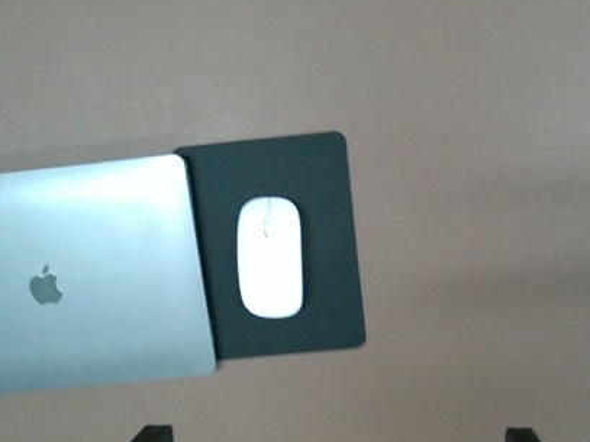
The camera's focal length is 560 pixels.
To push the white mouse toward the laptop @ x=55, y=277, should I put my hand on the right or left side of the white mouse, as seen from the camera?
Right.

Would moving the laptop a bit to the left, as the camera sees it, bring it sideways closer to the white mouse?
No.

